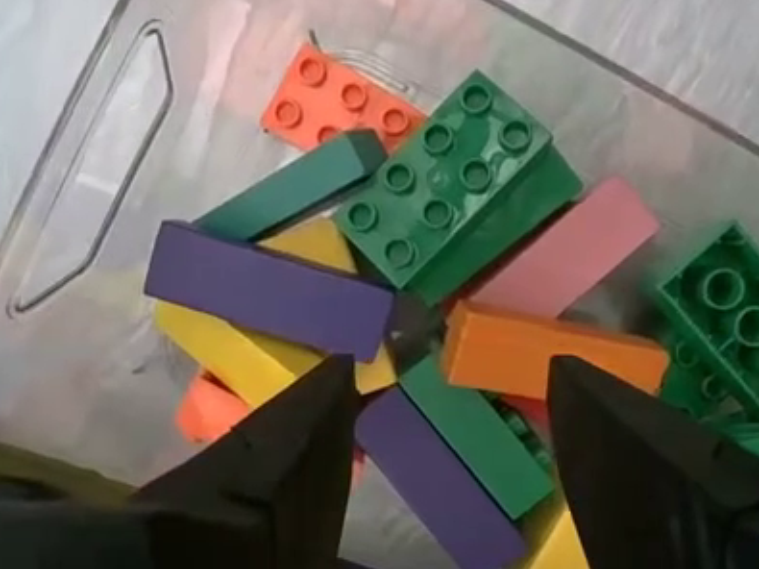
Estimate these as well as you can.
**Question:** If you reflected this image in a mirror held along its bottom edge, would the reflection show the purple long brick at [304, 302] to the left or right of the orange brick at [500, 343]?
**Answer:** Left.

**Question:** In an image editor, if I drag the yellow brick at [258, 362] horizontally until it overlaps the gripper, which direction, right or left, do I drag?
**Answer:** Right.

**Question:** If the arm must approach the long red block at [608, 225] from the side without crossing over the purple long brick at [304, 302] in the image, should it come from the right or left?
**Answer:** Right.

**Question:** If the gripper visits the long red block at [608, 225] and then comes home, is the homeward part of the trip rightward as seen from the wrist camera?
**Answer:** No.

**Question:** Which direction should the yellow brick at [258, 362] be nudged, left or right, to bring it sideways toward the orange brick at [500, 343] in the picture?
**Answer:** Right.

